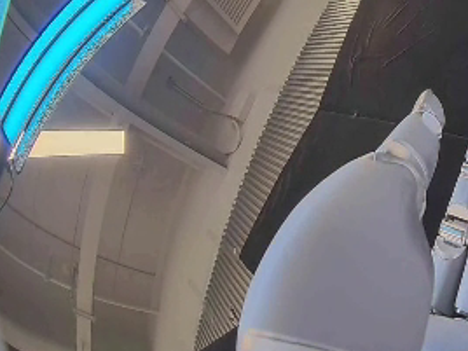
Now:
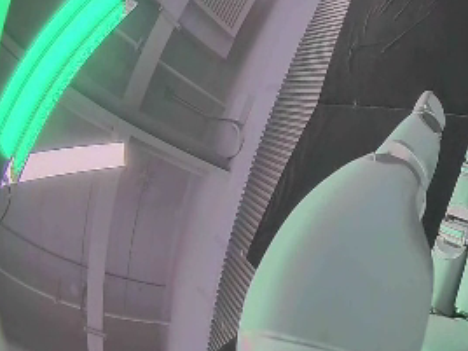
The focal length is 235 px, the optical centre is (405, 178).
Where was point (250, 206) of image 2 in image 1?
[245, 205]
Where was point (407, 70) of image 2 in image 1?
[407, 86]
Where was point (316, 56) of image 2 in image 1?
[319, 62]
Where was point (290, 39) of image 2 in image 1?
[294, 42]
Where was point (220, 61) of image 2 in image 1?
[224, 57]
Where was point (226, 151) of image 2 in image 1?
[224, 146]
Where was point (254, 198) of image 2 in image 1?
[249, 197]
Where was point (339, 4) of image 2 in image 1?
[345, 12]
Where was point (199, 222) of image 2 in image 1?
[194, 215]
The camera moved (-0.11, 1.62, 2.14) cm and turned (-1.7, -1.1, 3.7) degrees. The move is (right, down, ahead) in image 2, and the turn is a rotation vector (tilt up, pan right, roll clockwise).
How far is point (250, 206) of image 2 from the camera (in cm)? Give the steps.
Same point in image 1: (245, 205)
Lens distortion: too large to triangulate
Depth by eye ≈ 118.9 cm
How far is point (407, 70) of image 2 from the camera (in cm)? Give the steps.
Same point in image 1: (407, 86)
Lens distortion: too large to triangulate
Depth by eye ≈ 89.6 cm
